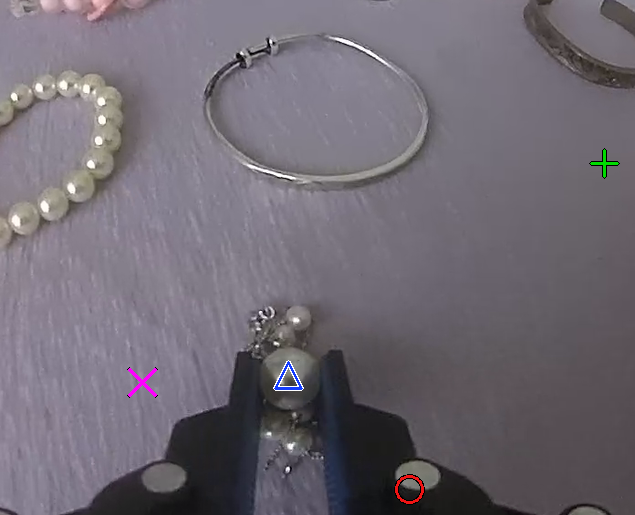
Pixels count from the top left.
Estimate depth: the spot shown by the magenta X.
Looking through the camera, the spot shown by the magenta X is about 0.128 m away.
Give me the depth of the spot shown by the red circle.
The range from the camera to the spot shown by the red circle is 0.076 m.
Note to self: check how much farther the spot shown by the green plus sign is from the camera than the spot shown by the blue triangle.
From the camera, the spot shown by the green plus sign is more distant than the spot shown by the blue triangle by 0.054 m.
